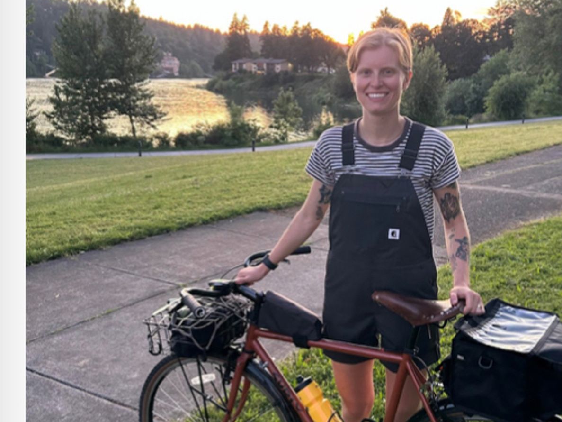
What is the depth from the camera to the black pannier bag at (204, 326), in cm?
223.0
